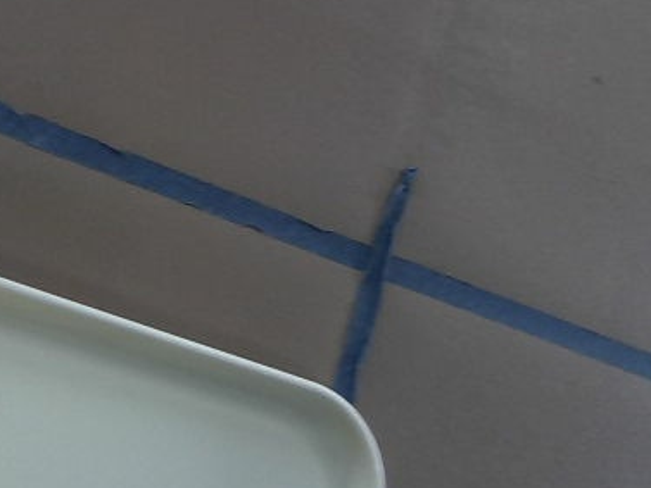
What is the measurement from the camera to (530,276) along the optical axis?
1.039 ft

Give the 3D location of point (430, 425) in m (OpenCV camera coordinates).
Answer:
(0.036, 0.063, 0.289)

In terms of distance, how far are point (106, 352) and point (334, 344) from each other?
78 mm

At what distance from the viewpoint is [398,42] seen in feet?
1.016

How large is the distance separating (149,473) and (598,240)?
0.649 ft

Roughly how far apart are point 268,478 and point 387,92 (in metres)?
0.145

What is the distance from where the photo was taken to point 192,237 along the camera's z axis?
10.39 inches

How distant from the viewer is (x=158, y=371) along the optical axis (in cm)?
25.0

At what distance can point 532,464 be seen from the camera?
303mm

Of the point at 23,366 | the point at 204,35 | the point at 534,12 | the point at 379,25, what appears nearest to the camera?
the point at 23,366

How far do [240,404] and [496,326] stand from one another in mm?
104

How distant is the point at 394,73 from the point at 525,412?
5.32 inches

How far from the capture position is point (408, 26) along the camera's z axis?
1.026ft

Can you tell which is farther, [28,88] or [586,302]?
[586,302]

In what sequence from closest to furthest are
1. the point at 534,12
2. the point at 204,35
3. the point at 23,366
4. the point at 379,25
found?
the point at 23,366
the point at 204,35
the point at 379,25
the point at 534,12

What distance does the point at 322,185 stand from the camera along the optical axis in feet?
0.939

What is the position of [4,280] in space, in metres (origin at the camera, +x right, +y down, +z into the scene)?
(-0.094, 0.011, 0.229)

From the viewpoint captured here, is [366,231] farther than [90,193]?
Yes

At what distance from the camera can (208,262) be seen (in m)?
0.265

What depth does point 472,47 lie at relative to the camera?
0.323m

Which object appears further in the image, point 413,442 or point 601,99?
point 601,99

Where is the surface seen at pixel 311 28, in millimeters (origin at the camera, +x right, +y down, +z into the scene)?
(-5, -80, 295)

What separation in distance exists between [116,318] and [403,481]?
0.372ft
